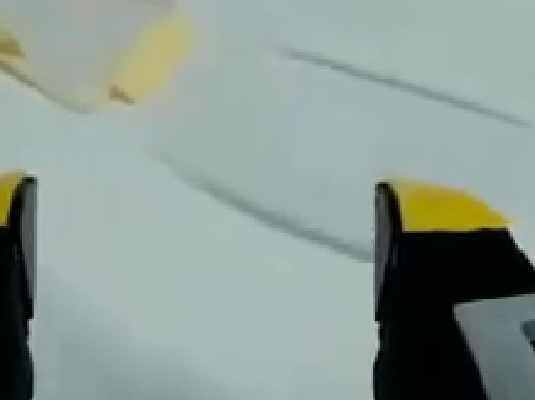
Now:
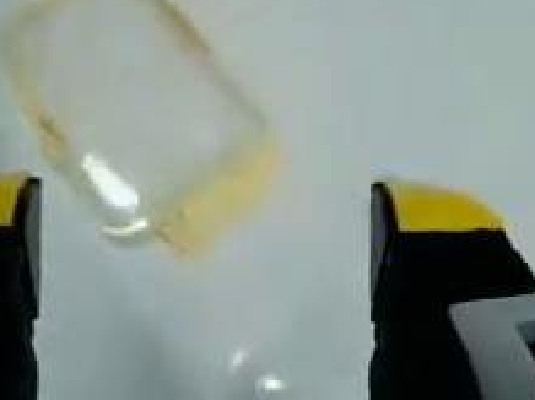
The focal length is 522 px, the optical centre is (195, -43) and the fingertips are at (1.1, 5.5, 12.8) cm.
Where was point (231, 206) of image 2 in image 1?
[159, 59]
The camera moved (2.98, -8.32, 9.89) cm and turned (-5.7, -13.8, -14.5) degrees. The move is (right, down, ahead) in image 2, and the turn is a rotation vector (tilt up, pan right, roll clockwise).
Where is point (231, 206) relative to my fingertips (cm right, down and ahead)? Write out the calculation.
Same point in image 1: (159, 59)
Lens distortion: too large to triangulate
Depth ≈ 23.0 cm
Right of the camera ≈ 1.7 cm
Down from the camera ≈ 12.0 cm
Offset = (right, down, depth) - fingertips = (1.7, 12.0, 23.0) - (1.1, 5.5, 12.8) = (0.6, 6.5, 10.2) cm
Between the fingers? no
